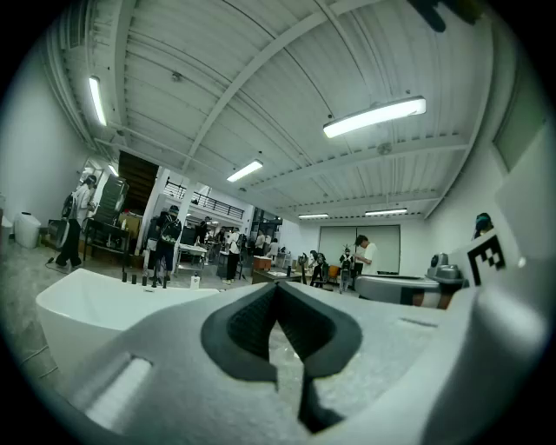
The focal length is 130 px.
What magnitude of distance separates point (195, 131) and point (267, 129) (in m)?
1.35

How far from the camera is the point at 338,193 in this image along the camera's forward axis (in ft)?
11.06

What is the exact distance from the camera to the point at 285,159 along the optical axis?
2.44 metres

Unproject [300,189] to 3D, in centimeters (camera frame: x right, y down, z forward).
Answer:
(62.7, -86.0, 360.7)

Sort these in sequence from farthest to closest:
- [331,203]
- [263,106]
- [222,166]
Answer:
1. [331,203]
2. [222,166]
3. [263,106]

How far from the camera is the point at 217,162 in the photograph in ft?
9.22

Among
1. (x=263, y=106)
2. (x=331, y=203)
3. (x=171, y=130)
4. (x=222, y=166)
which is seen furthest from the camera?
(x=331, y=203)

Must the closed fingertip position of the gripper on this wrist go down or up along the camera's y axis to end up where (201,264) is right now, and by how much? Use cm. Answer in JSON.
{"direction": "down", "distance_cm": 115.8}

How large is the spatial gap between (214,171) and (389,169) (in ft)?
13.48

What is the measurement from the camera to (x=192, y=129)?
1.84 meters

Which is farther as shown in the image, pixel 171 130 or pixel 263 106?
pixel 171 130

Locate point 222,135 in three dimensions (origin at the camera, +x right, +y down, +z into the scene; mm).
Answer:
(-962, -1497, 1972)

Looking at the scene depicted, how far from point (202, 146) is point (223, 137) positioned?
0.63m

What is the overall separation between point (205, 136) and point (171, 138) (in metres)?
0.88

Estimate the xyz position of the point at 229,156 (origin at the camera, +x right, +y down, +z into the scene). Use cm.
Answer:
(-102.4, -137.8, 255.5)

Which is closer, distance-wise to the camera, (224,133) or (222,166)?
(224,133)

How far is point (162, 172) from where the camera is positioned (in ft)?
9.29

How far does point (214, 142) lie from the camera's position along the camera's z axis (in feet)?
7.07

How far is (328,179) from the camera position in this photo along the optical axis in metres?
2.83

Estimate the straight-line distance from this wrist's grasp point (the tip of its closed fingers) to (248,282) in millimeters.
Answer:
4099

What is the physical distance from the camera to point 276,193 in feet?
13.28

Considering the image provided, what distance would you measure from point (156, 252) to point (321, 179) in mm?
3985

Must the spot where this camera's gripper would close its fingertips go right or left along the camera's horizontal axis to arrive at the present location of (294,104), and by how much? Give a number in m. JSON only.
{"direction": "right", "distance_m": 0.196}

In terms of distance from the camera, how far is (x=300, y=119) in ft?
5.03

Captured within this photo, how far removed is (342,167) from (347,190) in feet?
4.14

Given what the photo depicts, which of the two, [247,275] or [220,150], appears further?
[247,275]

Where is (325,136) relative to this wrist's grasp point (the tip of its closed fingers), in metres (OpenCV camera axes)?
(0.713, -1.324, 1.628)
